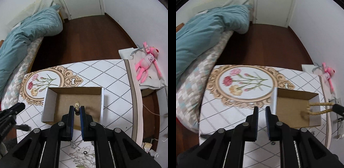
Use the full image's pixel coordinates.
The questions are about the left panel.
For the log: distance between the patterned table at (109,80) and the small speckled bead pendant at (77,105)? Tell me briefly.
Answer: approx 204 millimetres
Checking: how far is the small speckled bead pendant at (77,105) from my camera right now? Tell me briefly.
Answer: I'd estimate 125 millimetres.
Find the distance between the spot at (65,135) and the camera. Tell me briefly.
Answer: 62 millimetres from the camera.
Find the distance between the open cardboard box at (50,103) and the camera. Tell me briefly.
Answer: The depth is 256 millimetres.
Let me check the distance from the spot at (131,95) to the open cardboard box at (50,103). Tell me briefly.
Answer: Best guess: 297 millimetres.
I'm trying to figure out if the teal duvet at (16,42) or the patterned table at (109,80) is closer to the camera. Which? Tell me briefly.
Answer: The patterned table is in front.
